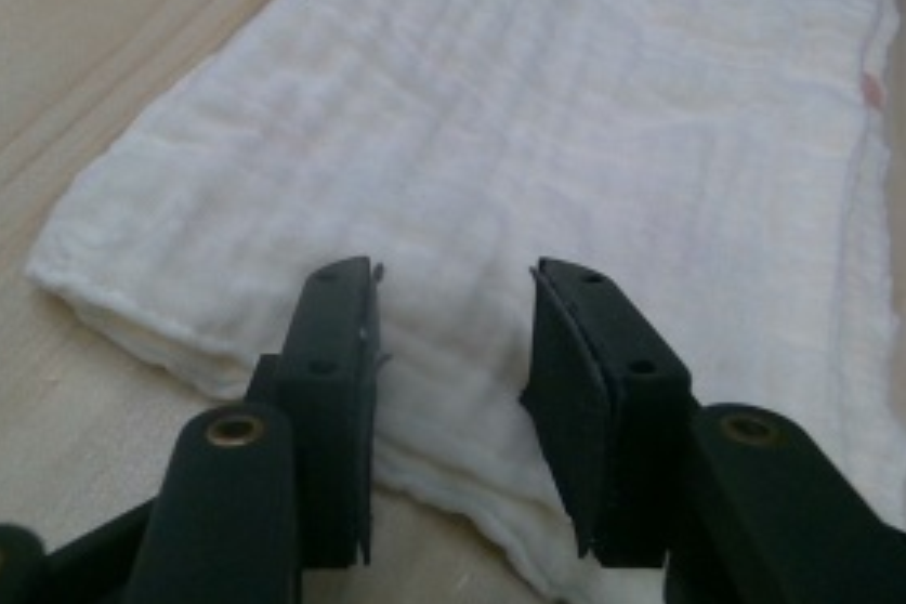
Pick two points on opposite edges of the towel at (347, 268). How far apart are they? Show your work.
Real size ≈ 16.8 cm
Endpoints: (27, 267), (888, 272)
Size in pixels = √((888 − 27)² + (272 − 267)²) = 861 px
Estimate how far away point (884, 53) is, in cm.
18.8
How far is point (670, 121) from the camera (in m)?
0.158
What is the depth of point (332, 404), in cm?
7.1
